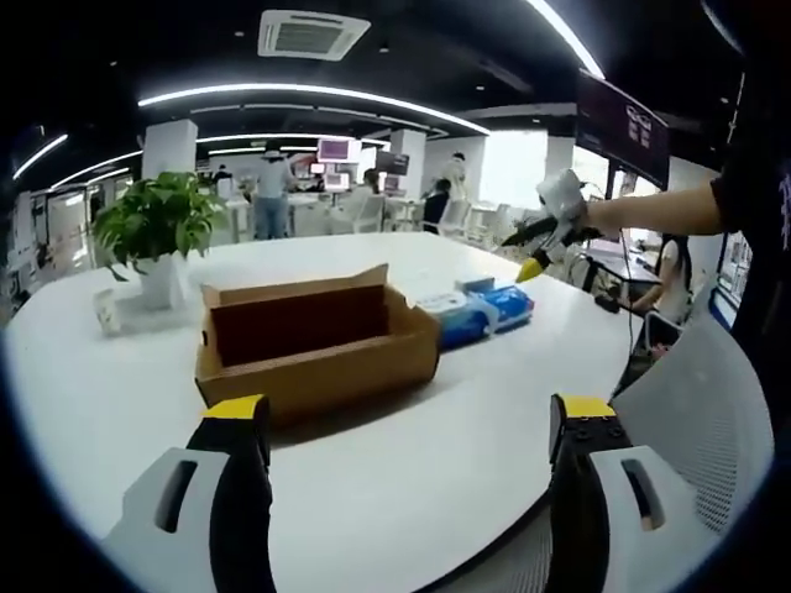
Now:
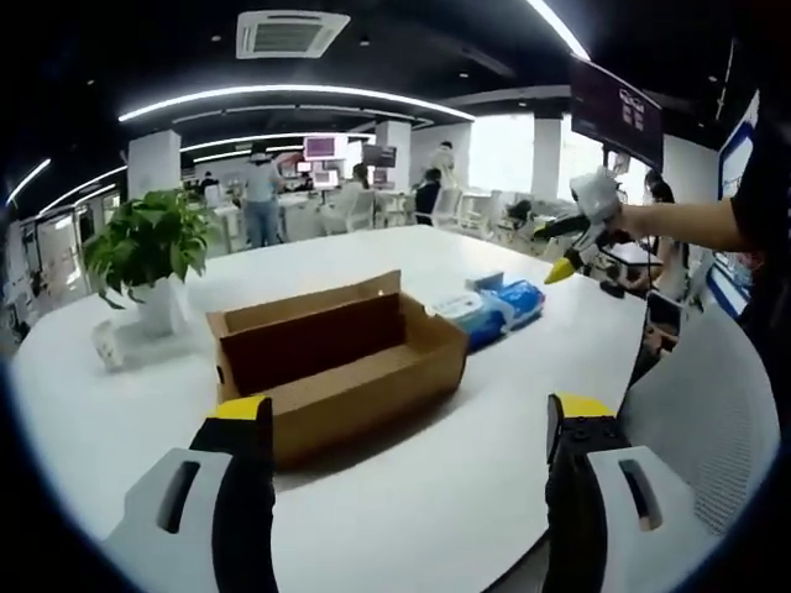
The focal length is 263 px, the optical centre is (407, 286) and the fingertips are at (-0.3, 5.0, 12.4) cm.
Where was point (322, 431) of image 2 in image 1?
[293, 398]
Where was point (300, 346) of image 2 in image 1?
[285, 324]
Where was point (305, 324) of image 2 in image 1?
[291, 304]
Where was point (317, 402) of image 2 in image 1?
[288, 365]
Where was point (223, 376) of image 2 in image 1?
[207, 339]
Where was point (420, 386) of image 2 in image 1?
[393, 369]
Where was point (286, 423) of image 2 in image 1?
[257, 382]
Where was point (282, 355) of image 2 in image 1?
[267, 330]
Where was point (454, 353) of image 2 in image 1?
[426, 341]
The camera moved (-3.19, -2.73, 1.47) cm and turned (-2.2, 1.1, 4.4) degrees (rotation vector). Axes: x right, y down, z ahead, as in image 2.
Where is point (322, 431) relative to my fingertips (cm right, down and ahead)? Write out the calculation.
Same point in image 1: (293, 398)
Lens distortion: too large to triangulate
Estimated depth ~ 22.3 cm
Right of the camera ~ -8.5 cm
Down from the camera ~ 14.6 cm
Offset = (right, down, depth) - fingertips = (-8.5, 14.6, 22.3) - (-0.3, 5.0, 12.4) = (-8.2, 9.6, 9.9) cm
Would closing now pinch that exact spot? no
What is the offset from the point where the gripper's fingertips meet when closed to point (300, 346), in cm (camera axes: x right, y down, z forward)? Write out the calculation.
Same point in image 1: (285, 324)
Lens distortion: small
With the camera's turn undone = (285, 324) rotated by (2.2, -1.1, -4.4) degrees = (282, 324)
Disparity in y = 324 - 346 = -22 px
Pixels from centre = 324 - 286 = 38 px
Depth = (focal length * move down - pixels from centre * move ahead) / disparity = (263 * (-2.73) - 38 * 1.47) / (-22) = (-717.99 - 55.86) / (-22) = -773.85 / (-22) = 35.2 cm
Right of the camera ~ -15.4 cm
Down from the camera ~ 8.8 cm
Offset = (right, down, depth) - fingertips = (-15.4, 8.8, 35.2) - (-0.3, 5.0, 12.4) = (-15.1, 3.8, 22.8) cm
Would closing now pinch that exact spot? no
